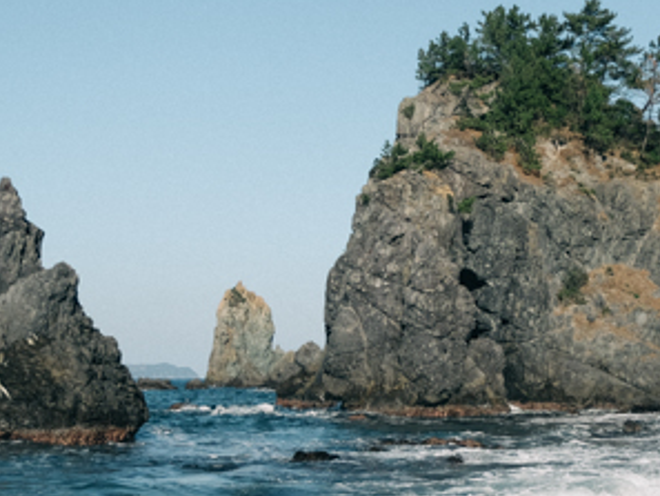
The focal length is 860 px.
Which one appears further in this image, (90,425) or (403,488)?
(90,425)

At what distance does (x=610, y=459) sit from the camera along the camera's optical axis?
72.7 ft

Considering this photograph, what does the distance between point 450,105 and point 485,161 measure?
29.8 feet

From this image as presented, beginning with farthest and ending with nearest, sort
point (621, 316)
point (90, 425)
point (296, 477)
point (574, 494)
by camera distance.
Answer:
point (621, 316) → point (90, 425) → point (296, 477) → point (574, 494)

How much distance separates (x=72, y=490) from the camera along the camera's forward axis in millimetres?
19793

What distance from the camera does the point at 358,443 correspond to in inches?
1211

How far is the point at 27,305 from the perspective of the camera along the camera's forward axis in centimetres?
3216

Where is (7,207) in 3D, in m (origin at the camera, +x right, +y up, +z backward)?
(-17.46, 2.23, -50.64)

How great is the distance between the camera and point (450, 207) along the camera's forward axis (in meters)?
52.1

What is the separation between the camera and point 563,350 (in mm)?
47858

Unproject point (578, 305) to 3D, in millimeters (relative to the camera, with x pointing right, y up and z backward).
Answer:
(14674, -3426, -49327)

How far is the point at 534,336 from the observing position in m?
49.0

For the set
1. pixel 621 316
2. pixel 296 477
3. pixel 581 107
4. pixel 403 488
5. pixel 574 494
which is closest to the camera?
pixel 574 494

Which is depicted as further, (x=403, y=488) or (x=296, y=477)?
(x=296, y=477)

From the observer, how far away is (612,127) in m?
56.8

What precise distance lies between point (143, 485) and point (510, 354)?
32.4 meters

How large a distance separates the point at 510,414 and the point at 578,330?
22.9 feet

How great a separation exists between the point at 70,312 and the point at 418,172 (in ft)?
83.8

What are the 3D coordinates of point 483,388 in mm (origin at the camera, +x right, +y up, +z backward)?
(8686, -7922, -48021)

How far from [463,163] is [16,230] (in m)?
26.0

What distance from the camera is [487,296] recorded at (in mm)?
50630

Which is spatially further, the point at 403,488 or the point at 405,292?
the point at 405,292

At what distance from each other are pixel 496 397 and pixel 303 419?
1099 centimetres
